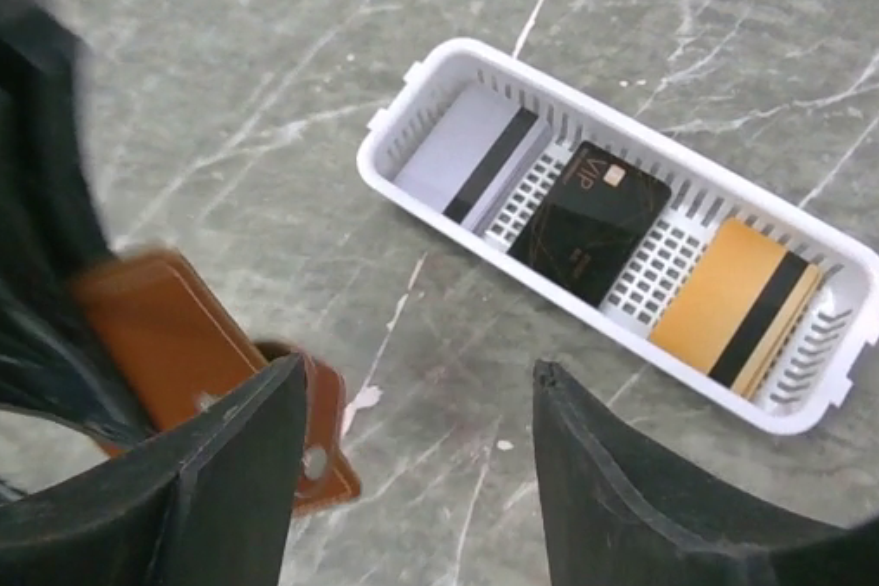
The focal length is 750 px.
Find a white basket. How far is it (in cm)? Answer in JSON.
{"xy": [808, 386], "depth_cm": 36.7}
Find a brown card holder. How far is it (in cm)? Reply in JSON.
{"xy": [187, 356], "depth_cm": 20.7}
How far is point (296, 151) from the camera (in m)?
0.472
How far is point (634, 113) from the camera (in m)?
0.450
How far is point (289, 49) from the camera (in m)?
0.495
